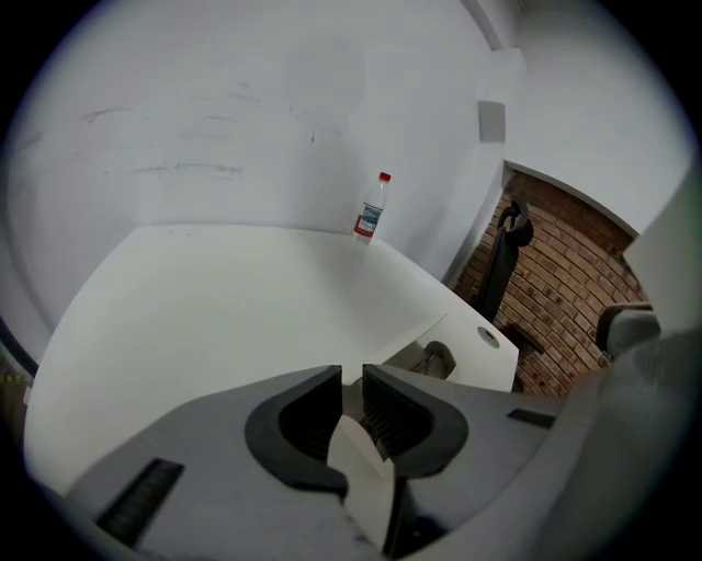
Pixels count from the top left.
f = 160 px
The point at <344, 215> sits 21.1 in from the camera.
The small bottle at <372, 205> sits 17.7 in from the camera.
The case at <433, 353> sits 8.0 in from the camera.
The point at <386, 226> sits 26.3 in from the camera.
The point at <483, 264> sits 35.2 in from the camera.
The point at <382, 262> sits 18.0 in from the camera.
